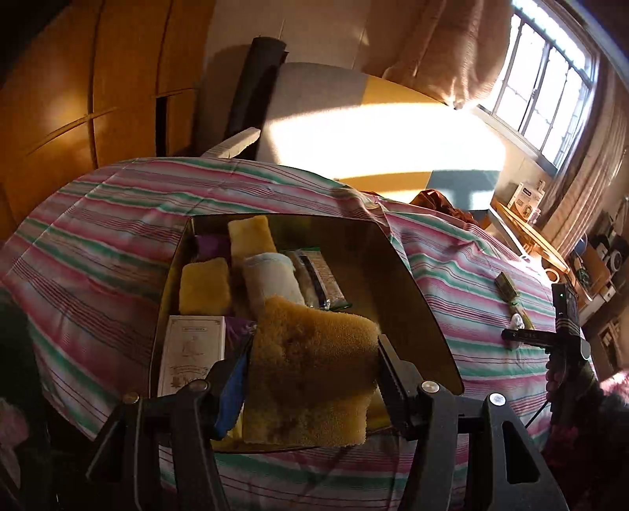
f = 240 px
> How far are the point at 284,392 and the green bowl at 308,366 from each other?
I don't see a green bowl.
> If I'm looking through this camera, how far away is the open box at 413,299?
0.278 m, roughly.
> Point to a yellow sponge, then give the depth in m.
311,374, 0.099 m
